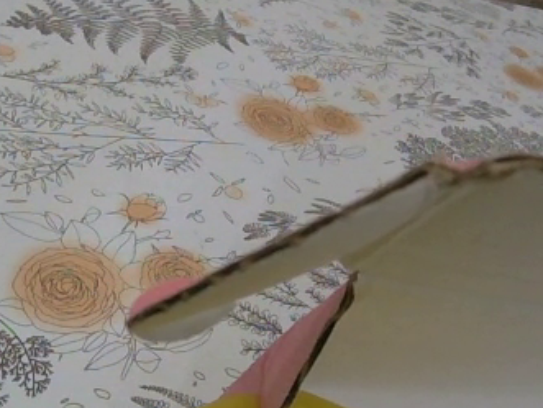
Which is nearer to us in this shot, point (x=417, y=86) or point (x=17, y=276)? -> point (x=17, y=276)
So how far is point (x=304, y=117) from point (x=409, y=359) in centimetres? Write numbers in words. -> twenty-nine centimetres
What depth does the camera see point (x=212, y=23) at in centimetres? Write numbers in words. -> forty-four centimetres
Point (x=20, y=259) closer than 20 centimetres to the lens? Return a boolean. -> false
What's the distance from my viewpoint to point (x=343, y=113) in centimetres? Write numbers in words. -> forty centimetres
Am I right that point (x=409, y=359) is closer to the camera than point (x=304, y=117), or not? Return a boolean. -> true
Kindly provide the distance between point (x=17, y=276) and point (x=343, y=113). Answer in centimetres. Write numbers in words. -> twenty-three centimetres
